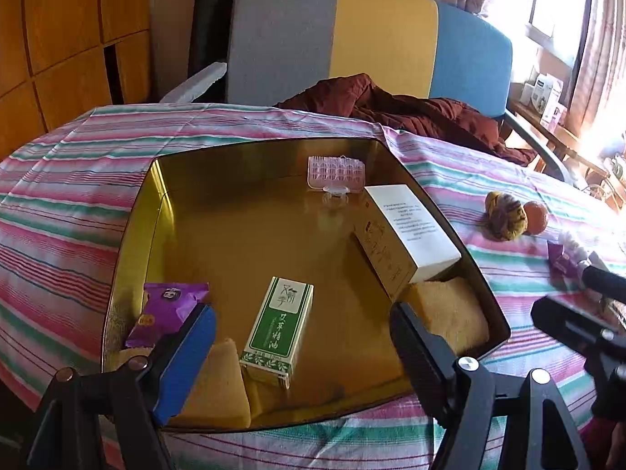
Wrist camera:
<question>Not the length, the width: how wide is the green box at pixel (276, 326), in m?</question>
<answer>0.030</answer>
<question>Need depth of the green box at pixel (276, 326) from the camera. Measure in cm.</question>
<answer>16.9</answer>
